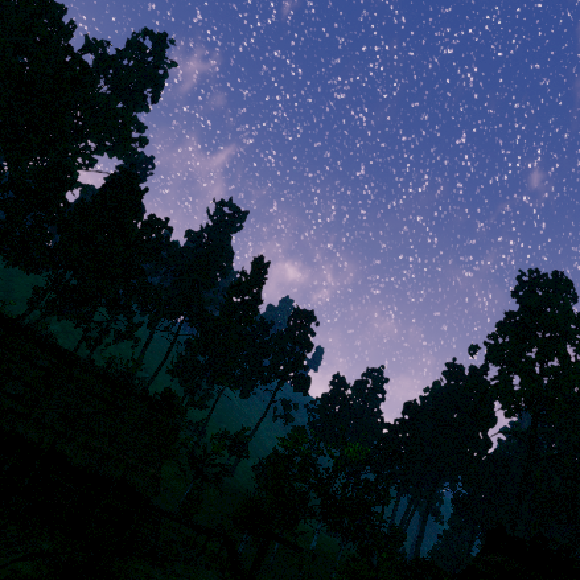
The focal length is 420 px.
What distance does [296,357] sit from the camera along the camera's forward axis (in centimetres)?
7282

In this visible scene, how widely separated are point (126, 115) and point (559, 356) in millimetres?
71141

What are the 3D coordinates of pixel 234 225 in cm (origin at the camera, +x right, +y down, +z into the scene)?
(-1047, -1217, 7801)

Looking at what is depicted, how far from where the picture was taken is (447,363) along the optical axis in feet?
263

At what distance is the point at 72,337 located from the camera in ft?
255

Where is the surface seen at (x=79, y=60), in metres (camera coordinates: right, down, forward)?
(-24.41, -26.70, 46.85)

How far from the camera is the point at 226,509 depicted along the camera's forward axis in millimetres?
52558

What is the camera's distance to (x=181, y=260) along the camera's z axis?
7531 cm

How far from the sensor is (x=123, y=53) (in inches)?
2697

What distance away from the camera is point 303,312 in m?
77.4

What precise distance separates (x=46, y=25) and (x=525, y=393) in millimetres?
85573

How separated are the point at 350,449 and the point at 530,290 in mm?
48217

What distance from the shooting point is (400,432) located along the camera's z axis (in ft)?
223

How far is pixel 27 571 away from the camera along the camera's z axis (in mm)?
15275

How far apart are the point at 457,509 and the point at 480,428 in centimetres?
1286

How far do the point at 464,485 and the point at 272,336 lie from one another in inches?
1468

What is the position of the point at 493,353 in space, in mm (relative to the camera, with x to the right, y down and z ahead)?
(31327, 9678, 67472)

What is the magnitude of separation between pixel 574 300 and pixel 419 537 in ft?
151
